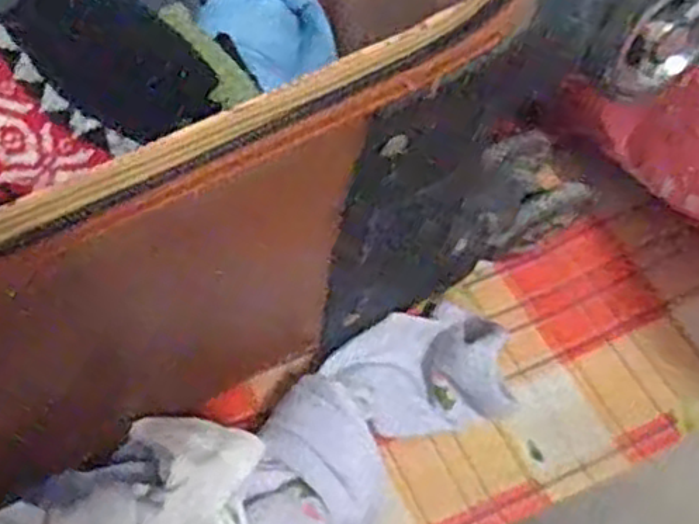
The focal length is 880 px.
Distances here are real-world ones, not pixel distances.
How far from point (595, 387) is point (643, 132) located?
0.401 feet

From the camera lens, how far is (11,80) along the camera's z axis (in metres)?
0.294

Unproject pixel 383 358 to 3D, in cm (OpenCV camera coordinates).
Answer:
(1.3, 4.3, 41.0)

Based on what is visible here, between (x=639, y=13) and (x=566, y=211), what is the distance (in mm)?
139

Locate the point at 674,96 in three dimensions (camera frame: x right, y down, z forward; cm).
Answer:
(13.2, -7.1, 40.4)

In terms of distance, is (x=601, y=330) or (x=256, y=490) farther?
(x=601, y=330)

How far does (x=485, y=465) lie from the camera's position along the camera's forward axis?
1.416 ft

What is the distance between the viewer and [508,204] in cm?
42.3

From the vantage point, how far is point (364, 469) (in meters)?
0.375

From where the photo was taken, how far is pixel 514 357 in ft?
1.512

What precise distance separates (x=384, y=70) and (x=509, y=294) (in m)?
0.242

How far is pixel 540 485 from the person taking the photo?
0.431 m

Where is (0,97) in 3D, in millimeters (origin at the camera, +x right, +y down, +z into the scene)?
(-122, -58, 290)

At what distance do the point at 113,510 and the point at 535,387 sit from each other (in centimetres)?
22.0

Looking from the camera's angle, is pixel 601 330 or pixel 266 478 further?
pixel 601 330

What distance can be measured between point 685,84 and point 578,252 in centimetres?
11.2

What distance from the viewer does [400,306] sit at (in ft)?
1.350

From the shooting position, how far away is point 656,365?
460mm

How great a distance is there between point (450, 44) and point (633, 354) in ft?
0.823

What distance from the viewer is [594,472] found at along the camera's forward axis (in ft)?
1.432

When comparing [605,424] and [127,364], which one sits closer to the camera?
[127,364]
